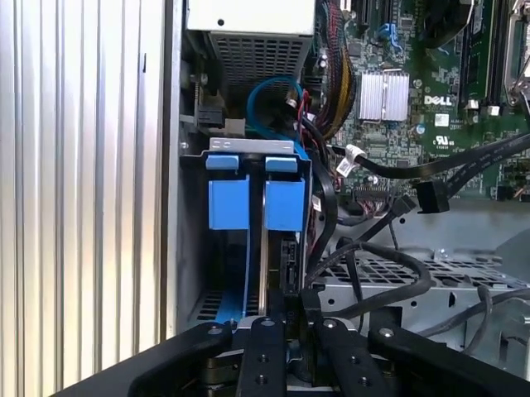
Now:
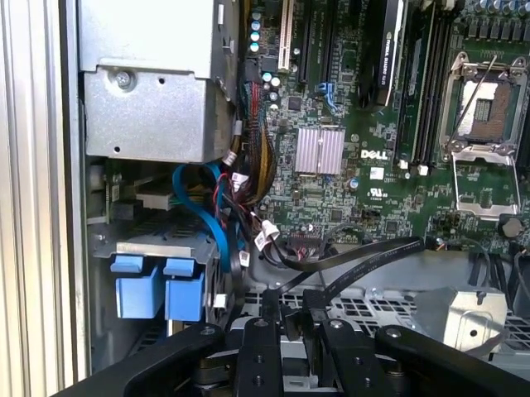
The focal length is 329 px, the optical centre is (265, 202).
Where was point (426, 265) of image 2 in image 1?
[497, 223]
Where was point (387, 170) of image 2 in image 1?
[453, 117]
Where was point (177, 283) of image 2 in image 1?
[278, 184]
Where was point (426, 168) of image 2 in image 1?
[497, 108]
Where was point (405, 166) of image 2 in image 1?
[475, 106]
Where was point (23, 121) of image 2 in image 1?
[72, 82]
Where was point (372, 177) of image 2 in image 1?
[437, 124]
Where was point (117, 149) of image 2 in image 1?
[220, 22]
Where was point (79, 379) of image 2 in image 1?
[168, 297]
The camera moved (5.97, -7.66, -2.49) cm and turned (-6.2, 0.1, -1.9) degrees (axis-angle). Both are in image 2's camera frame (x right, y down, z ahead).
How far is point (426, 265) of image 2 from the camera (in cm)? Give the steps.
Same point in image 1: (497, 223)
Lens distortion: small
With the camera's turn undone = (497, 223) rotated by (6.2, -0.1, 1.9) degrees = (495, 195)
Parallax in y = 195 - 265 = -70 px
Pixels from centre = 195 - 202 = -7 px
Depth = (focal length × move down - pixels from centre × move ahead) / parallax = (329 × (-7.66) - (-7) × (-2.49)) / (-70) = (-2520.14 - 17.43) / (-70) = -2537.57 / (-70) = 36.3 cm
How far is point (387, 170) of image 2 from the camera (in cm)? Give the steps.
Same point in image 1: (453, 117)
Lens distortion: small
With the camera's turn undone = (453, 117) rotated by (6.2, -0.1, 1.9) degrees = (462, 84)
Parallax in y = 84 - 170 = -86 px
Pixels from centre = 84 - 202 = -118 px
Depth = (focal length × move down - pixels from centre × move ahead) / parallax = (329 × (-7.66) - (-118) × (-2.49)) / (-86) = (-2520.14 - 293.82) / (-86) = -2813.96 / (-86) = 32.7 cm
